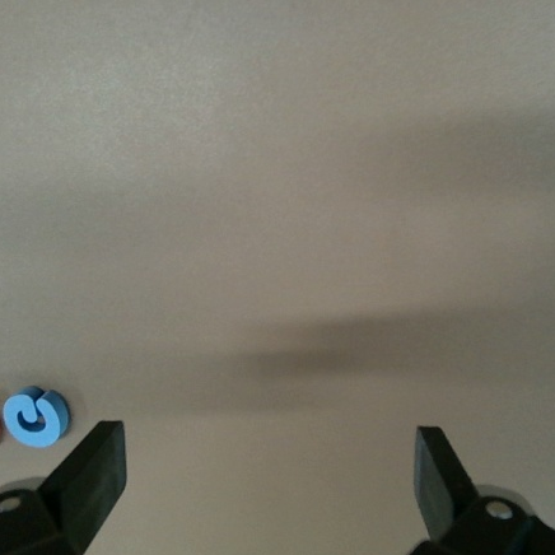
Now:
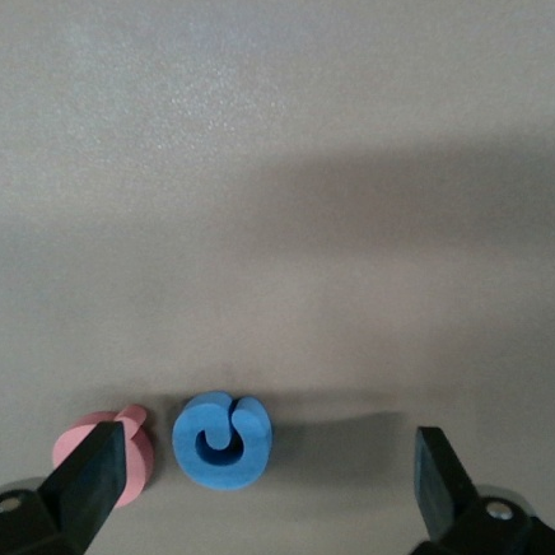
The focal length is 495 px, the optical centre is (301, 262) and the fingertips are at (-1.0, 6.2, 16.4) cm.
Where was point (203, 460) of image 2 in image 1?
[22, 428]
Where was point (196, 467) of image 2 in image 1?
[18, 433]
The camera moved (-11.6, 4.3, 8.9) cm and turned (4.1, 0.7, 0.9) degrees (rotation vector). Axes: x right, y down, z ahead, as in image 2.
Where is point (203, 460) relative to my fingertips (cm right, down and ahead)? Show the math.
In image 1: (22, 428)
Lens distortion: small
With the camera's turn undone = (22, 428) rotated by (-4.1, -0.7, -0.9) degrees = (9, 474)
Disparity in x = 9 - 203 = -194 px
Pixels from centre = 9 - 301 = -292 px
Depth = (focal length * move right - pixels from centre * move ahead) / disparity = (495 * (-11.6) - (-292) * 8.9) / (-194) = (-5742 - (-2598.8)) / (-194) = -3143.2 / (-194) = 16.2 cm
Right of the camera = (x - centre x) * depth / focal length = (203 - 301) * 16.2 / 495 = -3.2 cm
Down from the camera = (y - centre y) * depth / focal length = (460 - 262) * 16.2 / 495 = 6.5 cm
Offset = (right, down, depth) - fingertips = (-3.2, 6.5, 16.2) - (-1.0, 6.2, 16.4) = (-2.2, 0.3, -0.2) cm
Between the fingers? maybe
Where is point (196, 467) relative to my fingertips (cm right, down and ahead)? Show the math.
In image 1: (18, 433)
Lens distortion: small
With the camera's turn undone = (18, 433) rotated by (-4.1, -0.7, -0.9) degrees = (5, 480)
Disparity in x = 5 - 196 = -191 px
Pixels from centre = 5 - 301 = -296 px
Depth = (focal length * move right - pixels from centre * move ahead) / disparity = (495 * (-11.6) - (-296) * 8.9) / (-191) = (-5742 - (-2634.4)) / (-191) = -3107.6 / (-191) = 16.3 cm
Right of the camera = (x - centre x) * depth / focal length = (196 - 301) * 16.3 / 495 = -3.5 cm
Down from the camera = (y - centre y) * depth / focal length = (467 - 262) * 16.3 / 495 = 6.8 cm
Offset = (right, down, depth) - fingertips = (-3.5, 6.8, 16.3) - (-1.0, 6.2, 16.4) = (-2.5, 0.6, -0.1) cm
Between the fingers? maybe
